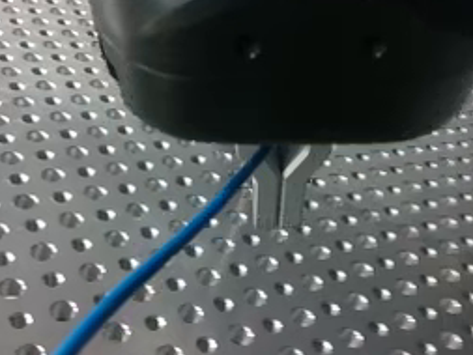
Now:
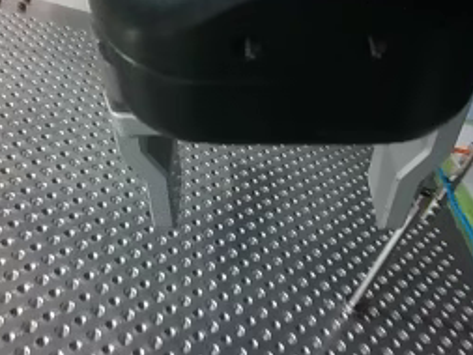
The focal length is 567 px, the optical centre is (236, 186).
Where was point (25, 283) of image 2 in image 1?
out of view
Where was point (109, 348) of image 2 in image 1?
out of view
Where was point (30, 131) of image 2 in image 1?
out of view
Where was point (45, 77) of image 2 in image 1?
out of view
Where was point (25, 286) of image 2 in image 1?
out of view
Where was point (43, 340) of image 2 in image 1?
out of view
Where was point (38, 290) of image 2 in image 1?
out of view
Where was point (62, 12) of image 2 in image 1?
out of view
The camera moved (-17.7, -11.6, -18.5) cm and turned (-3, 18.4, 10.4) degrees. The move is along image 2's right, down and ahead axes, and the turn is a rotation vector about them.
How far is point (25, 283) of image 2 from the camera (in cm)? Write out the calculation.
In image 1: out of view, so can't triangulate
Depth by eye ≈ 38.3 cm
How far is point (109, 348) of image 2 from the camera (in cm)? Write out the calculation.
In image 1: out of view, so can't triangulate
Depth by eye ≈ 36.2 cm
